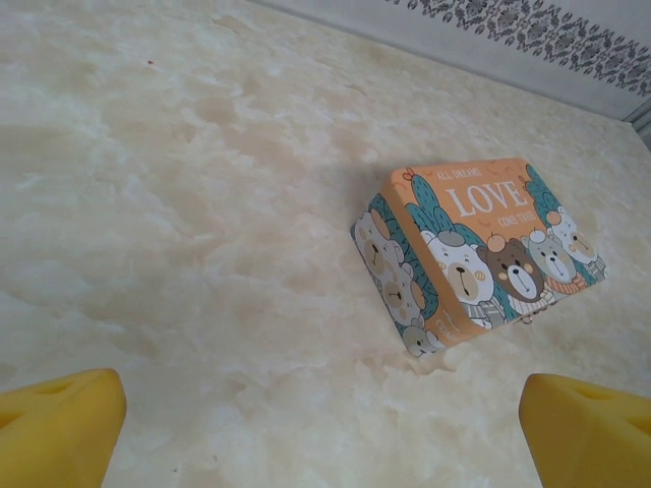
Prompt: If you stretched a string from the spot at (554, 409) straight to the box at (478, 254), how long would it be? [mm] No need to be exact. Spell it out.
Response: Two hundred eight millimetres.

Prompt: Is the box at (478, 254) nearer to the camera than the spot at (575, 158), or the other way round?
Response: The box at (478, 254).

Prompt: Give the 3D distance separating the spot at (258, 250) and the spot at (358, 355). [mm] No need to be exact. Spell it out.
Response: One hundred six millimetres.

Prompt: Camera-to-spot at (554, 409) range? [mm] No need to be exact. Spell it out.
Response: Eighty-two millimetres.

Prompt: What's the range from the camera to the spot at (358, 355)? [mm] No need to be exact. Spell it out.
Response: Two hundred eighty-seven millimetres.

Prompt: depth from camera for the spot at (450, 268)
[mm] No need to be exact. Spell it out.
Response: Two hundred fifty-nine millimetres.

